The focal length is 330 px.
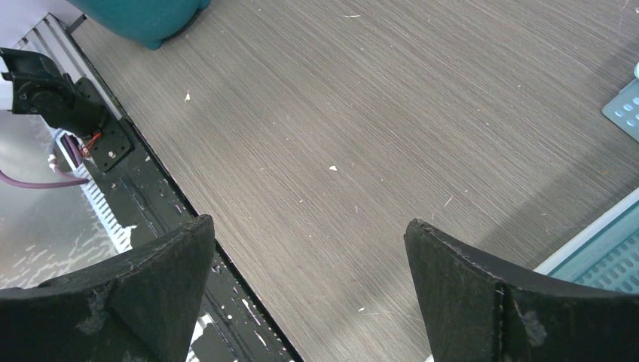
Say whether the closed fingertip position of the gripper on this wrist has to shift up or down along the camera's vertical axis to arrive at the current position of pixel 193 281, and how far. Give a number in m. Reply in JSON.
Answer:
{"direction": "down", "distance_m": 0.019}

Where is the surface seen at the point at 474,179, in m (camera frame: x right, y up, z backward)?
(0.196, 0.006, -0.400)

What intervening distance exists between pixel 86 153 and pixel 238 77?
30.2cm

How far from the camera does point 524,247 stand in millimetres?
370

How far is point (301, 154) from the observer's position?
18.28 inches

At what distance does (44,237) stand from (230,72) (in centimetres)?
41.8

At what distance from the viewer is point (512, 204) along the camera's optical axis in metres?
0.383

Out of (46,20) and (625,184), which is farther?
(46,20)

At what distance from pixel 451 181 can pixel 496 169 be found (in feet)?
0.179

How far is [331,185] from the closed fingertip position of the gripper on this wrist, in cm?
29.5

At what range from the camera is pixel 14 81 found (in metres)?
0.417

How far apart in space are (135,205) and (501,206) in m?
0.520

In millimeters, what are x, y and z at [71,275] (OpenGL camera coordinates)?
(-60, -22, -80)

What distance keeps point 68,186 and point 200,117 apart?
26.7 cm

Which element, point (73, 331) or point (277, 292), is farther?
point (277, 292)

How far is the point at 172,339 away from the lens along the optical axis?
0.344 feet

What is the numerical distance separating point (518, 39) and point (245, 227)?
446 millimetres

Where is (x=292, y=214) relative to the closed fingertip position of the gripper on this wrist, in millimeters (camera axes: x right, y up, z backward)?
(-28, -22, -298)

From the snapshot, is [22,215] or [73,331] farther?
[22,215]

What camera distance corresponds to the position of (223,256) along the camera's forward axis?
1.527 feet

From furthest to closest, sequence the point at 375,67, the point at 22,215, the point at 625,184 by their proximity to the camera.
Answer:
1. the point at 22,215
2. the point at 375,67
3. the point at 625,184

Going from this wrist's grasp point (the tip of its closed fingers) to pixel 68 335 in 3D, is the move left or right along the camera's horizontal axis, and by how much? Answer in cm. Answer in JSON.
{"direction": "left", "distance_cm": 4.4}

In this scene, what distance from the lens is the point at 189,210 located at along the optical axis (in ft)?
1.614

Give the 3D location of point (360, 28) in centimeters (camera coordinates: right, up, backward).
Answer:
(6.7, 23.5, -48.6)

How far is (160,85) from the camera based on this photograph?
557 mm

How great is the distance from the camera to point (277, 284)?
1.414 feet

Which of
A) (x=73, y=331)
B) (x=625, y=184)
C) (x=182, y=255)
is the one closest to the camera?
(x=73, y=331)
